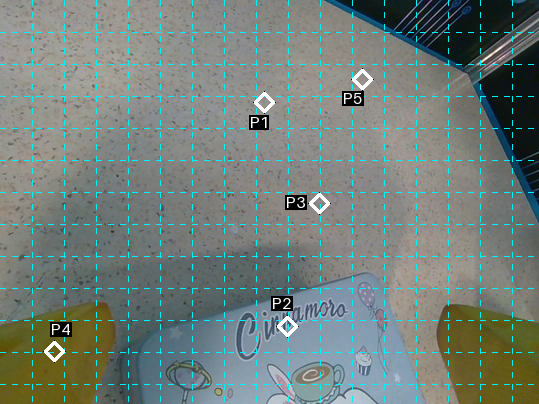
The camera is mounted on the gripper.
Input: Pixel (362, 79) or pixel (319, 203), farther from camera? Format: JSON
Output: {"estimate": "pixel (362, 79)"}
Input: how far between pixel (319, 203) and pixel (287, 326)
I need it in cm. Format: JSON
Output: {"estimate_cm": 18.1}
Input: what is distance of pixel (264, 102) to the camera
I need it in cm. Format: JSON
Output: {"estimate_cm": 37.1}
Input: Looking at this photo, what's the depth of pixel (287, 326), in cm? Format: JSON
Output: {"estimate_cm": 18.9}
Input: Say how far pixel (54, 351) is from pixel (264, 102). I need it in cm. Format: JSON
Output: {"estimate_cm": 33.5}
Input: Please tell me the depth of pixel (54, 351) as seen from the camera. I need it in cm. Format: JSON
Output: {"estimate_cm": 7.0}
